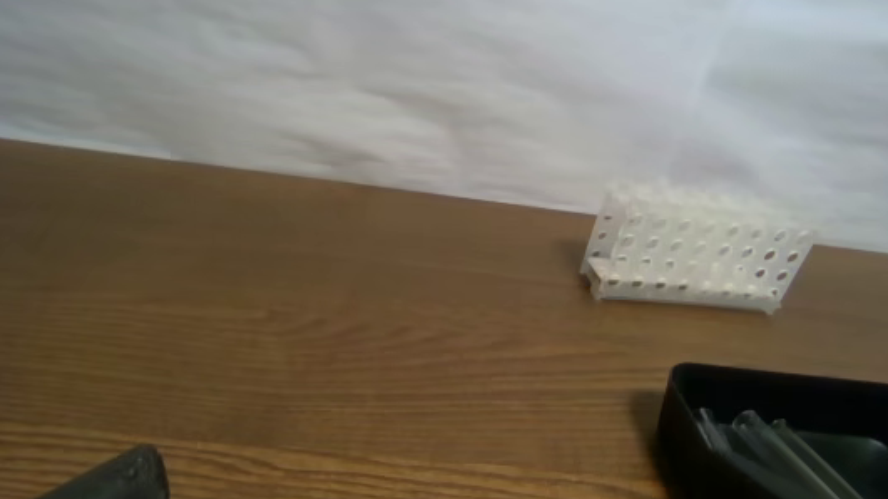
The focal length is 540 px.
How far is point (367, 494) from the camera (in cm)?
28.7
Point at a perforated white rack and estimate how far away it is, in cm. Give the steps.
Location: (698, 253)
Edge pixels: (591, 239), (804, 257)
Size in pixels = √((804 - 591)² + (257 - 239)²) = 214 px
Physical size ≈ 18.1 cm
Depth = focal length · physical size / size in pixels = 540 · 18.1 / 214 = 45.7 cm
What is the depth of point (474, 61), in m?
0.560
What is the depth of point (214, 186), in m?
0.579
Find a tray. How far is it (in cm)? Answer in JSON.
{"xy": [689, 431], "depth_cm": 30.7}
